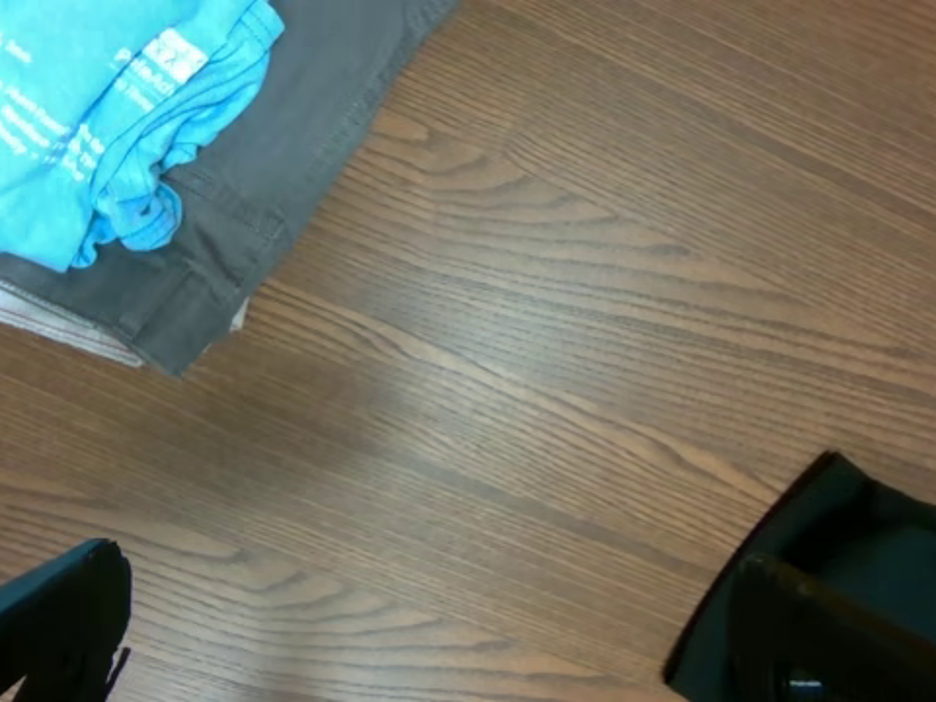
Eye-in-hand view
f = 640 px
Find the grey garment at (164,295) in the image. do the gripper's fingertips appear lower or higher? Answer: Lower.
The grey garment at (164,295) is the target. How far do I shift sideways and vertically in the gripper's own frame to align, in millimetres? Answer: 128 mm left, then 36 mm down.
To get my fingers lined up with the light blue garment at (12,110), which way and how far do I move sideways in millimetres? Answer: 185 mm left.
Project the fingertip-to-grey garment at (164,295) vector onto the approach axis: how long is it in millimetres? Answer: 213 mm.
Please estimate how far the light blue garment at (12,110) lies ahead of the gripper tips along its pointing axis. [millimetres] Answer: 223 mm.
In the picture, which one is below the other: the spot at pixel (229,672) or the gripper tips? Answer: The spot at pixel (229,672).
